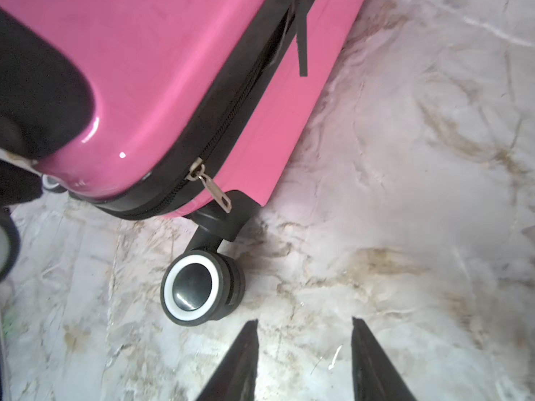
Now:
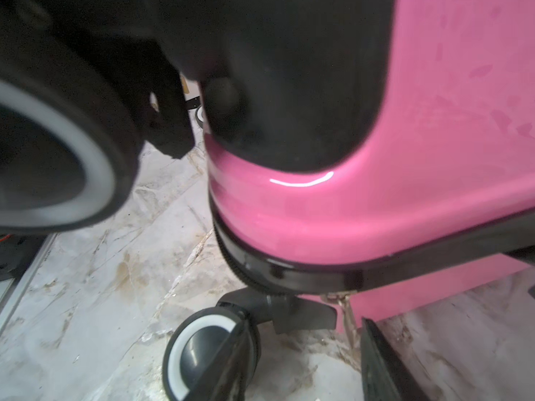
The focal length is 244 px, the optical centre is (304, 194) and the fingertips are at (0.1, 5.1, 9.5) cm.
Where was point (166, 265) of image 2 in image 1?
[97, 310]
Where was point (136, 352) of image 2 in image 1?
[107, 375]
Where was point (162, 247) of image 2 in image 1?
[86, 300]
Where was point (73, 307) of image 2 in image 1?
[51, 387]
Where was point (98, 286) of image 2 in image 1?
[59, 361]
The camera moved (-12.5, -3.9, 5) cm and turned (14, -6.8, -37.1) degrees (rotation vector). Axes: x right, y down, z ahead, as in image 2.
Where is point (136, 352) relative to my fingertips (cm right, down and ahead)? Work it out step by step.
In image 1: (107, 375)
Lens distortion: small, but non-square pixels can throw off triangulation
Depth ≈ 20.2 cm
Right of the camera ≈ -14.0 cm
Down from the camera ≈ 12.3 cm
From the fingertips = (right, down, depth) − fingertips = (-14.0, 12.3, 20.2) − (0.1, 5.1, 9.5) = (-14.1, 7.2, 10.7) cm
Is that point where the fingertips would close? no
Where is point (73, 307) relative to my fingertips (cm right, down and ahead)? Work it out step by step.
In image 1: (51, 387)
Lens distortion: small, but non-square pixels can throw off triangulation
Depth ≈ 23.4 cm
Right of the camera ≈ -22.3 cm
Down from the camera ≈ 10.2 cm
From the fingertips = (right, down, depth) − fingertips = (-22.3, 10.2, 23.4) − (0.1, 5.1, 9.5) = (-22.4, 5.1, 13.9) cm
Is that point where the fingertips would close? no
